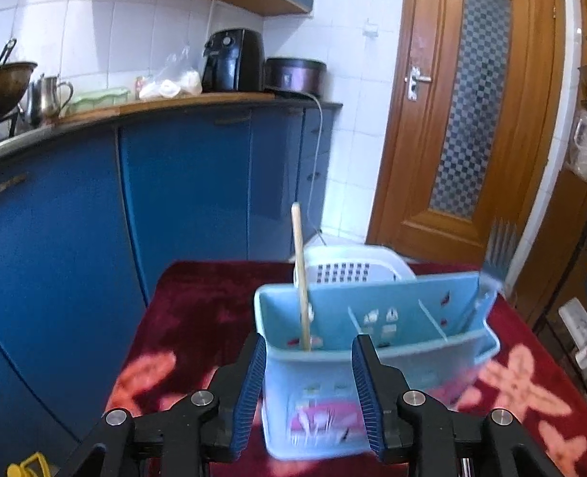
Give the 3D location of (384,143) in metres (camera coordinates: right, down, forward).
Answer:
(0.461, -0.495, 1.421)

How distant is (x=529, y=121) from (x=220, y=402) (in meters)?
1.63

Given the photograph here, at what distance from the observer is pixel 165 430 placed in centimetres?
5.9

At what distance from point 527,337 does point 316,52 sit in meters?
1.60

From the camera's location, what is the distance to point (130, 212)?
0.56m

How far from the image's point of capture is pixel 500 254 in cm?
19.3

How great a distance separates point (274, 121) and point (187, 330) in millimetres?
842

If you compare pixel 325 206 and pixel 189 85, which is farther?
pixel 325 206

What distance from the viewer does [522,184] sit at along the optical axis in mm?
1157

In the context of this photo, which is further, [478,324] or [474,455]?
[478,324]

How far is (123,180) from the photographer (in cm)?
52.8

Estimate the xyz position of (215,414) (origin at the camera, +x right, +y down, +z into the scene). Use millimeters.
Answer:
(-23, 48, 70)

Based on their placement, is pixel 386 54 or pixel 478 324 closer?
pixel 478 324

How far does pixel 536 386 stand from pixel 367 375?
0.35m

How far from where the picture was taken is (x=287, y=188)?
124.0 cm

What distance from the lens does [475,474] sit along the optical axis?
50mm

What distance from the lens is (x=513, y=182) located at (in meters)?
1.18

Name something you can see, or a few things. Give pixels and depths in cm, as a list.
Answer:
- white perforated basket (356, 266): 35.4 cm
- light blue utensil caddy (325, 386): 15.1 cm
- wooden chopstick (301, 273): 18.6 cm
- fork (498, 249): 19.5 cm
- dark red patterned cloth (203, 301): 37.6 cm
